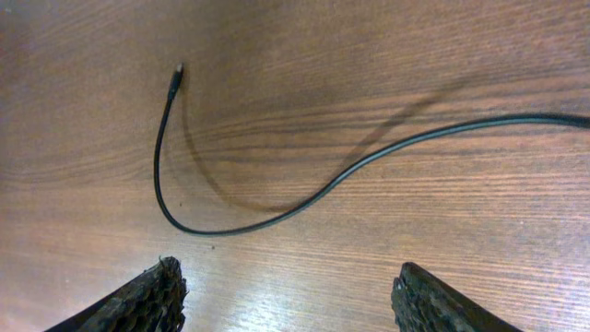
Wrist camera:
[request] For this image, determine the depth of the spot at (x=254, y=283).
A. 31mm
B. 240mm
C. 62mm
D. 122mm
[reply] B. 240mm
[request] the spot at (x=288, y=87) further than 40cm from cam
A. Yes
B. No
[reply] B. No
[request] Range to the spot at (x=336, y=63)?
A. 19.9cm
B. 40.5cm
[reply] A. 19.9cm
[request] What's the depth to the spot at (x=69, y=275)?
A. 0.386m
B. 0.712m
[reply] A. 0.386m
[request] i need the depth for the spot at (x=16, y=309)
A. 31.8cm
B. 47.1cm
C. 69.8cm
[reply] B. 47.1cm
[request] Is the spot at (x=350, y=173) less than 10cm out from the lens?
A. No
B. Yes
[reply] A. No
